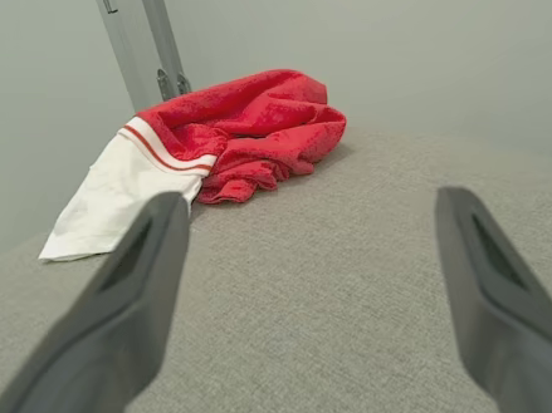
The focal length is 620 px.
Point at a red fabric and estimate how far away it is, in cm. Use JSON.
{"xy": [258, 119], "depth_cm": 49.8}
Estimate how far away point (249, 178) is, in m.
0.460
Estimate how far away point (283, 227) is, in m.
0.415
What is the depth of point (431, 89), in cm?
85.3
